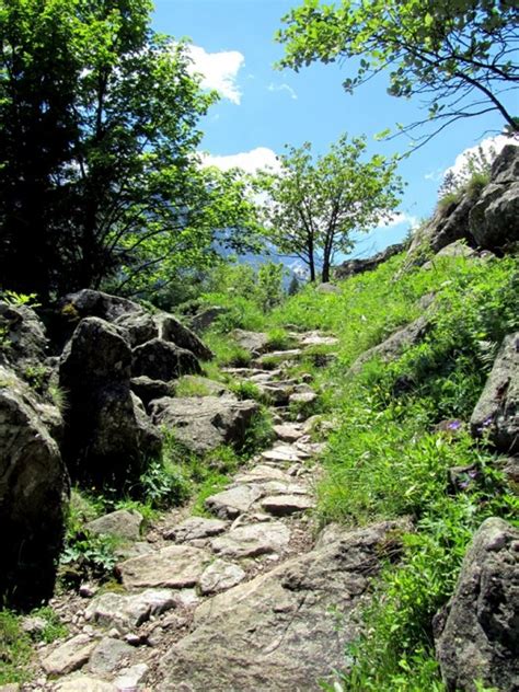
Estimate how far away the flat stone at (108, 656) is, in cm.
399.9
